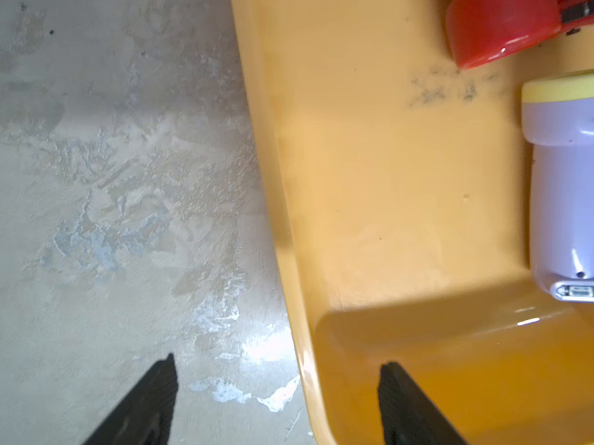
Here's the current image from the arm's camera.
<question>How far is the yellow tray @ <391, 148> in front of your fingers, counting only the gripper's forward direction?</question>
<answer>12.6cm</answer>
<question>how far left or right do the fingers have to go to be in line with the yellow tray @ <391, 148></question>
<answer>6.6cm right</answer>
